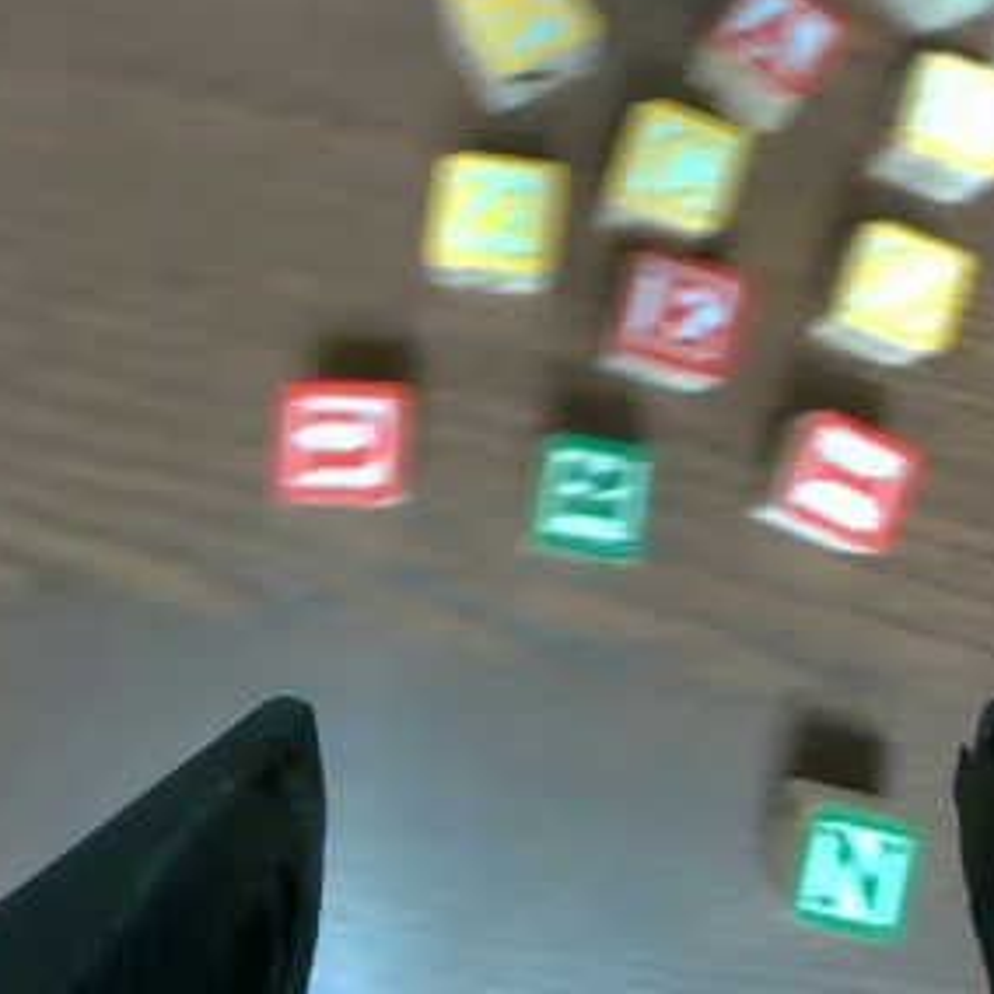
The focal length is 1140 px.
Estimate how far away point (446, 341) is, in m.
0.325
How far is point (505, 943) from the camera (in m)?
0.306
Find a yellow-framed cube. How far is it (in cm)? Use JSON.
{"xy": [911, 274], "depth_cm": 31.3}
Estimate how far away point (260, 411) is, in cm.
31.6
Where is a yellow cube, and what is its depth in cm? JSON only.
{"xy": [684, 152], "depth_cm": 31.0}
